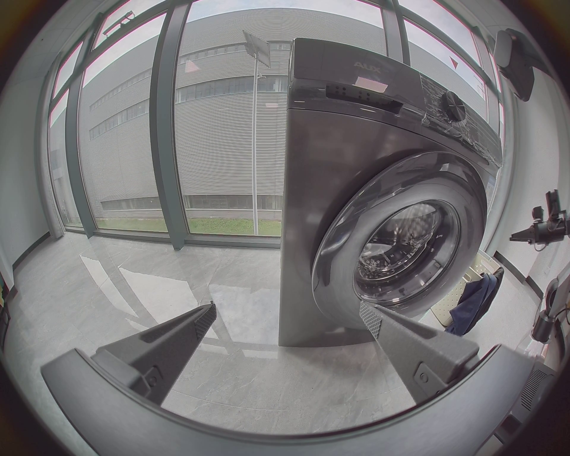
1. Please tell me the depth of pixel (382, 142) as seen from the camera. Measure in metres.
0.191 m
2. Please tell me the depth of pixel (342, 315) as seen from the camera. Measure in metres.
0.339 m
3. Please tell me the depth of pixel (223, 261) as seen from the camera. Measure in metres.
0.969 m
4. Please tell me the depth of pixel (305, 202) as seen from the camera. Measure in metres.
0.244 m
